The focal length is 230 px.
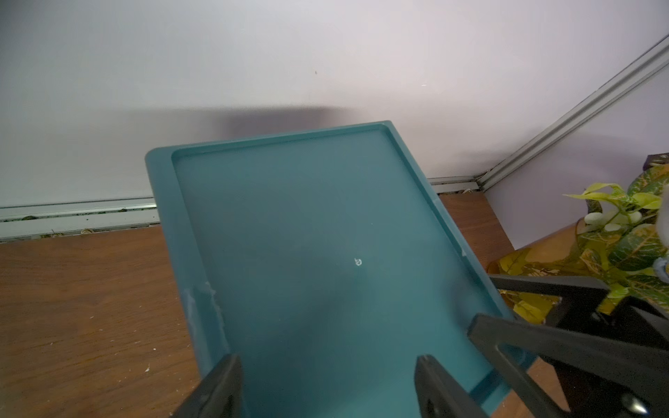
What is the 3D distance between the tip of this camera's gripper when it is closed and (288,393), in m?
0.041

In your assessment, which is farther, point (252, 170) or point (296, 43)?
point (296, 43)

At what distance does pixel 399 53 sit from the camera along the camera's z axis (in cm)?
26.2

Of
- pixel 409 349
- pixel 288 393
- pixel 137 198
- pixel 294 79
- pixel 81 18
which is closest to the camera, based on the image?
pixel 288 393

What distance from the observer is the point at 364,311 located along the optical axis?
143 mm

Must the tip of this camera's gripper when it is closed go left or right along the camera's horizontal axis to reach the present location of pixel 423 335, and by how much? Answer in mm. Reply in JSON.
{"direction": "right", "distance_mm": 56}

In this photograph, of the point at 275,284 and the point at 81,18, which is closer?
the point at 275,284

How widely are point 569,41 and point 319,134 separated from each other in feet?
1.265

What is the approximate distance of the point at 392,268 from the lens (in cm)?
16.1

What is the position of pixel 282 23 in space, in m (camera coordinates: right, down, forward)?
(-0.045, -0.161, 0.206)

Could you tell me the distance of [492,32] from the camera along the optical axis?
272 millimetres

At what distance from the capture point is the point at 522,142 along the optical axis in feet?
1.673

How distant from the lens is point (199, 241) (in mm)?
129

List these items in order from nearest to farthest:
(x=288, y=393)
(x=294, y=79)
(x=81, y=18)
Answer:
(x=288, y=393) → (x=81, y=18) → (x=294, y=79)

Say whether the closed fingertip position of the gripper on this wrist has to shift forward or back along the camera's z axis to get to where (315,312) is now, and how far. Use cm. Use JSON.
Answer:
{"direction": "forward", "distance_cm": 3.8}

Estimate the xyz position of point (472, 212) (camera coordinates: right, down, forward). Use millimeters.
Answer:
(331, -14, 558)

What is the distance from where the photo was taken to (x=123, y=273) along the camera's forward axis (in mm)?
291

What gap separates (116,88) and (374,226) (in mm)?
255

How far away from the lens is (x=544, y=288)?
164 millimetres

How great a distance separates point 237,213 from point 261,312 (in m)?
0.056

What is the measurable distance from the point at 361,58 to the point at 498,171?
1.626 feet

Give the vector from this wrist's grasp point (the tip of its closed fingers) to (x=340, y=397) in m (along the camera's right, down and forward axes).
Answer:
(0.004, 0.035, 0.024)

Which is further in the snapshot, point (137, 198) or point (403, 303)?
point (137, 198)

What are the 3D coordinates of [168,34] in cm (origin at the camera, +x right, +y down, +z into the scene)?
(-13.4, -14.0, 19.0)

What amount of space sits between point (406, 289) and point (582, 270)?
360mm

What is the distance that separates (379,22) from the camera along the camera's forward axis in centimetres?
22.9
